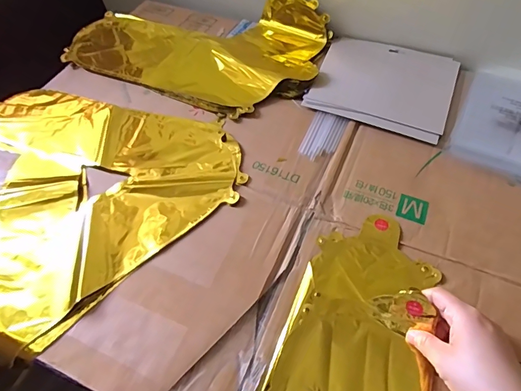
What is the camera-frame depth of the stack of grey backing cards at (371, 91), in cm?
57.3
